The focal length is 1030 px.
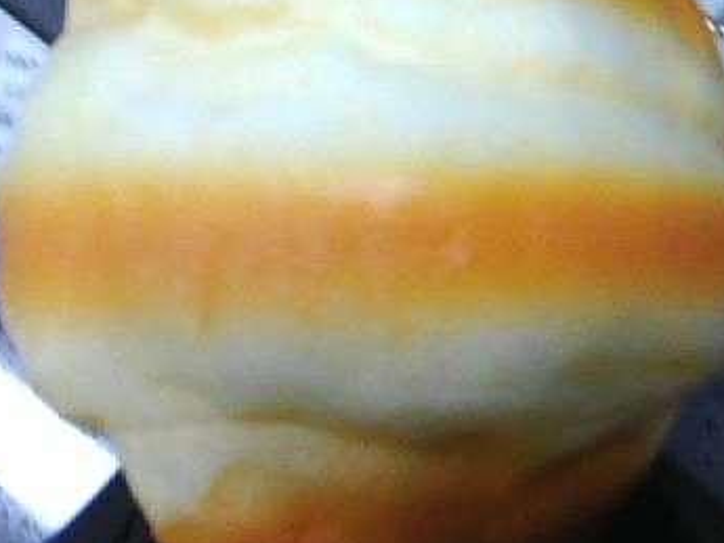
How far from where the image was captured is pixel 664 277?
0.076 meters

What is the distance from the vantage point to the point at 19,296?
0.083 metres

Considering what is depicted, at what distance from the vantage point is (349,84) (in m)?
0.071

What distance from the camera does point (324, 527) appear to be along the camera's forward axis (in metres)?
0.075

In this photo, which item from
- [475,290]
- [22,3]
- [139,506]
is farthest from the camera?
[22,3]

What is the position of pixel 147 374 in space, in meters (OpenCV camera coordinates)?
(-0.016, 0.007, 0.076)

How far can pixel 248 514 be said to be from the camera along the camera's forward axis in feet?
0.251

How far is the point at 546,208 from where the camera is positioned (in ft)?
0.234

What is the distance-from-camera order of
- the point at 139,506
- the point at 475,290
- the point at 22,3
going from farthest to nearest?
the point at 22,3, the point at 139,506, the point at 475,290

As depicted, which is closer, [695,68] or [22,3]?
[695,68]

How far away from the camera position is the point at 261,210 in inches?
2.72

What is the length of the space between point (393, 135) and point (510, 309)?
14 millimetres

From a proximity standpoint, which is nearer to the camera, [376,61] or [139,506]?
[376,61]

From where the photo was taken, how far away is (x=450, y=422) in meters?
0.071

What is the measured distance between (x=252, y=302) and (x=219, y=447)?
0.045 ft

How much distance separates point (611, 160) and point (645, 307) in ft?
0.036

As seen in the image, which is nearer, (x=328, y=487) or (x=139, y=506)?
(x=328, y=487)

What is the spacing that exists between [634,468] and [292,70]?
4.7cm

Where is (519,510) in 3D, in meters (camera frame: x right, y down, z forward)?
(0.012, 0.018, 0.081)

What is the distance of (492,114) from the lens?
0.237 feet

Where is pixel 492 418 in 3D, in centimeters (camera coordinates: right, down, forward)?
(0.9, 1.0, 7.2)

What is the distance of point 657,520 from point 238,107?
5.2cm
